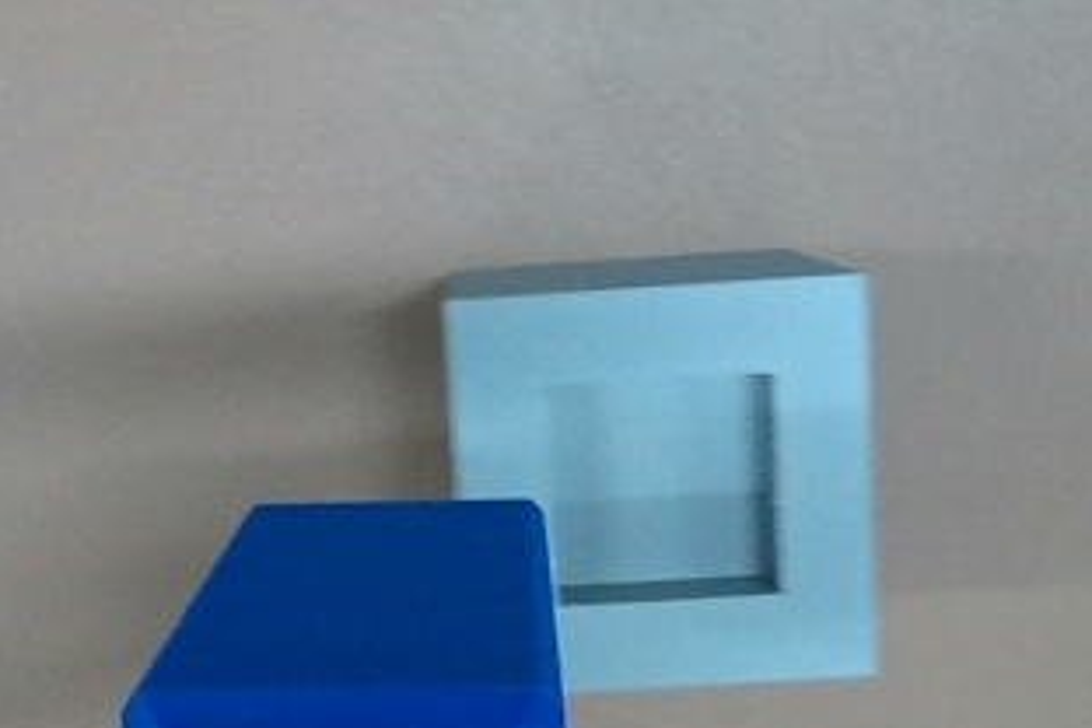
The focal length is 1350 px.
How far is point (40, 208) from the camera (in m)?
0.37
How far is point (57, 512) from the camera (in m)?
0.38
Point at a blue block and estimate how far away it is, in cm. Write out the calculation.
Location: (673, 404)
Edges: (456, 482), (868, 461)
Size in the image = √((868 - 456)² + (482 - 461)²) = 413 px
True size ≈ 9.1 cm
Depth = focal length · true size / size in the image = 1350 · 9.1 / 413 = 29.7 cm
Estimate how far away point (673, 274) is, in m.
0.32
